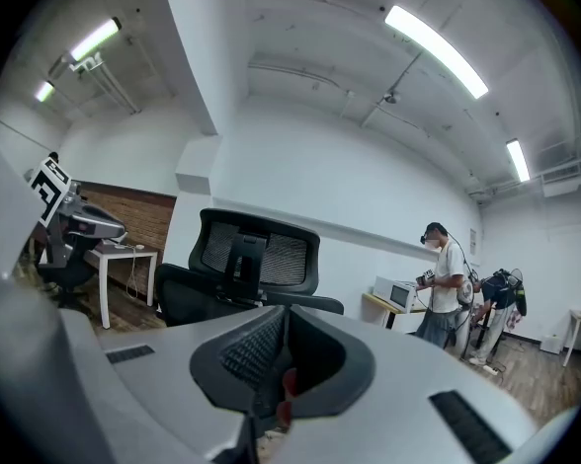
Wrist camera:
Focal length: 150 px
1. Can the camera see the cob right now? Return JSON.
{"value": false}
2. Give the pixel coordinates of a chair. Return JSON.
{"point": [255, 258]}
